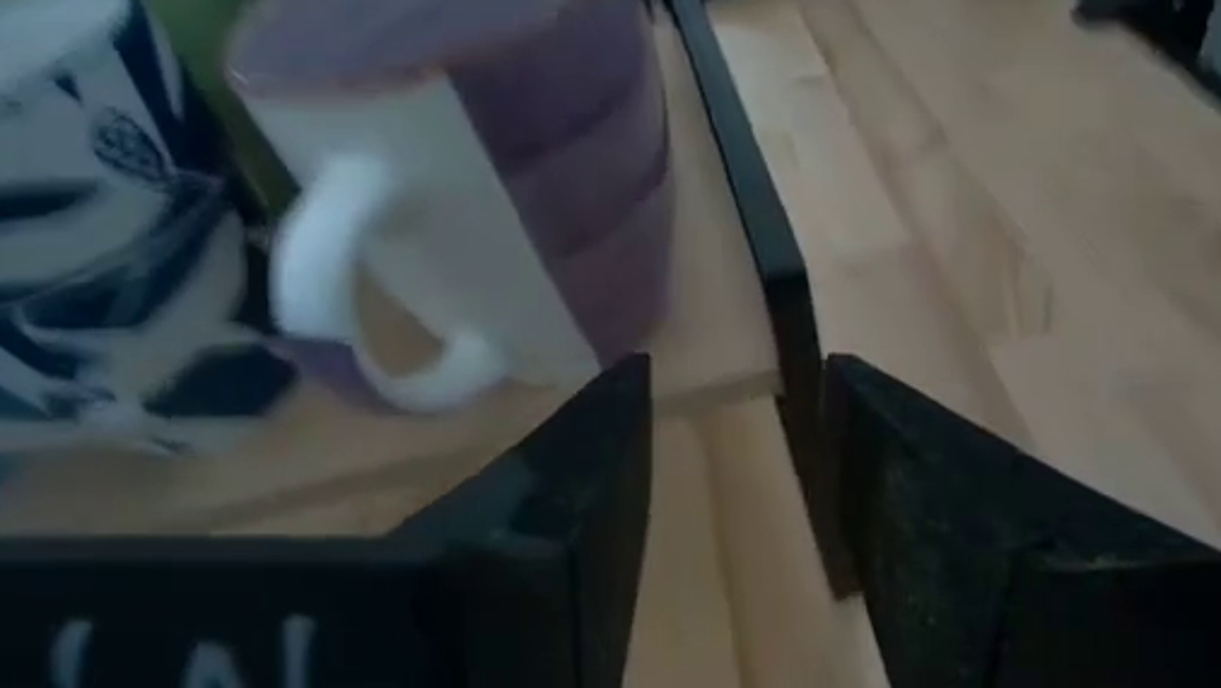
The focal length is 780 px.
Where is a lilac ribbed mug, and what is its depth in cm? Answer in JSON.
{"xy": [445, 56], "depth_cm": 13.2}
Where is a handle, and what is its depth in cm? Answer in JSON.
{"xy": [353, 191], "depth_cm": 13.8}
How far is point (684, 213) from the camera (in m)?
0.25
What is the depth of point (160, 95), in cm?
17.7
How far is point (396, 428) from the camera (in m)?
0.21
